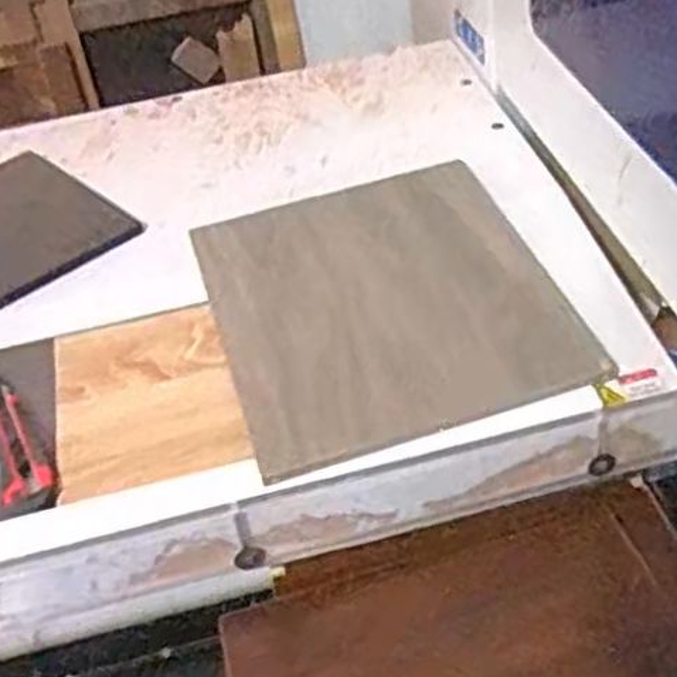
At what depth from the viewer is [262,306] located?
2.931 feet

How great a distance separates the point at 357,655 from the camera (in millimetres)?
759

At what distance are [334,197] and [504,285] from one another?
0.740 feet

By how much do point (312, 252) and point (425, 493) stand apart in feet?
0.914

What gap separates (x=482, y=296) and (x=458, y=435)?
0.161 m

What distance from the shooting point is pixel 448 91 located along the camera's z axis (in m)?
1.163

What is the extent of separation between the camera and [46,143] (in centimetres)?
121.1

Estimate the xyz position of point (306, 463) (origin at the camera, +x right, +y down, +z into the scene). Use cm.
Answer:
(-2.5, 9.7, 76.6)

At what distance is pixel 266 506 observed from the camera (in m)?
0.767

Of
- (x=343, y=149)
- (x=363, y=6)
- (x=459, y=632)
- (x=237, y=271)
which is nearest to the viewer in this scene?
(x=459, y=632)

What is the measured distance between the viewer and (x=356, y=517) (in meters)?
0.789

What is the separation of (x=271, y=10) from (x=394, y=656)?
5.144 ft

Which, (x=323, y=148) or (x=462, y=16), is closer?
(x=323, y=148)

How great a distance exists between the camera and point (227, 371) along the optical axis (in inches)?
34.07

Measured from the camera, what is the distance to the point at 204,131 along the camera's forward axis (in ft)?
3.887

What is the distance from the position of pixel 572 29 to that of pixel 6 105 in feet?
4.795

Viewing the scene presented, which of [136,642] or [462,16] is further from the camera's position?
[462,16]

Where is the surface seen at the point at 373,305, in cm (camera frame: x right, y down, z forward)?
(3.1, -3.0, 88.5)

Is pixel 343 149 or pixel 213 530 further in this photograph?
pixel 343 149

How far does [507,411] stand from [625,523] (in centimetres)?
15.9

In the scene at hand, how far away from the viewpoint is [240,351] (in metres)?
0.850

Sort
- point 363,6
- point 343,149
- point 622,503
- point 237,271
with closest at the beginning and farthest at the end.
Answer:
point 622,503 → point 237,271 → point 343,149 → point 363,6

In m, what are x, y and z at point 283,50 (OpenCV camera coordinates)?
(-0.113, -0.598, 2.035)
